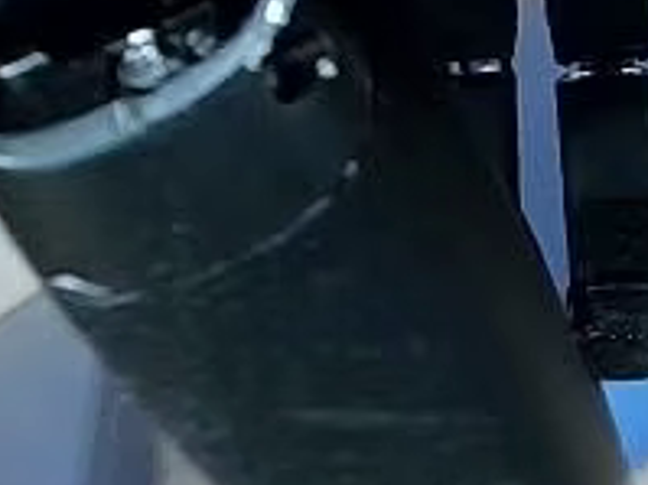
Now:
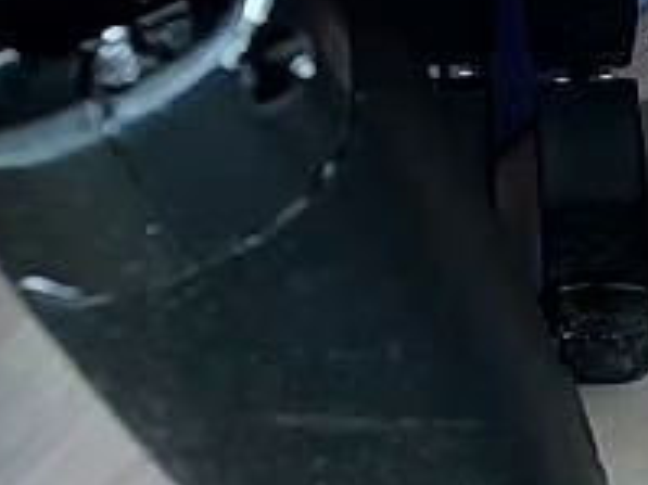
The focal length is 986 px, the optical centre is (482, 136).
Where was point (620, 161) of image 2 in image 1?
moved
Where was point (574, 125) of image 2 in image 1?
moved
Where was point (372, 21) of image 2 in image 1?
on the gripper
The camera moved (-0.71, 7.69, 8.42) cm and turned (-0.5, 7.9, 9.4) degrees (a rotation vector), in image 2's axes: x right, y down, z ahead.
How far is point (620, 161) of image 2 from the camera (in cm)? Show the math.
Same point in image 1: it moved, so can't triangulate
Estimated depth ≈ 13.8 cm
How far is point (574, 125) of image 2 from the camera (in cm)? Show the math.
Same point in image 1: it moved, so can't triangulate
Estimated depth ≈ 14.2 cm
